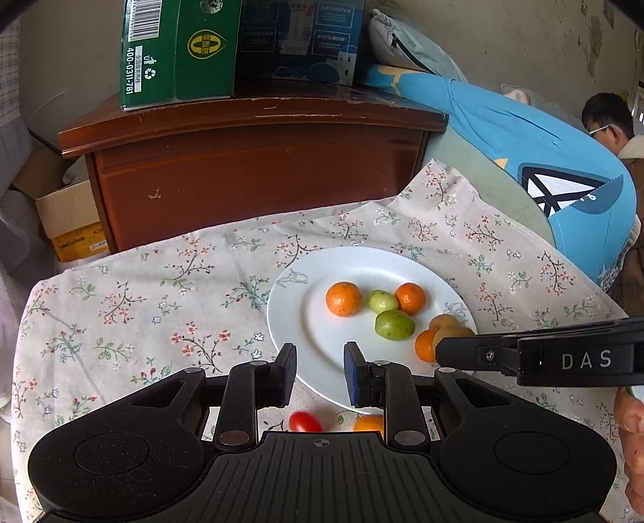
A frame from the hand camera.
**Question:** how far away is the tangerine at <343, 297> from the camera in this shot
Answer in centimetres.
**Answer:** 26.5 centimetres

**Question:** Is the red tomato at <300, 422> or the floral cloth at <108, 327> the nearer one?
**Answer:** The red tomato

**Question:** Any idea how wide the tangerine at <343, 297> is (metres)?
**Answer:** 0.033 metres

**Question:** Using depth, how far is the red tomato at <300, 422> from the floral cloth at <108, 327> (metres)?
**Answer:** 0.204 metres

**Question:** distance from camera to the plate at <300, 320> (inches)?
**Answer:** 10.4 inches

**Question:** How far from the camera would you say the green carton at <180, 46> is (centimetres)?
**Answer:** 18.8 centimetres

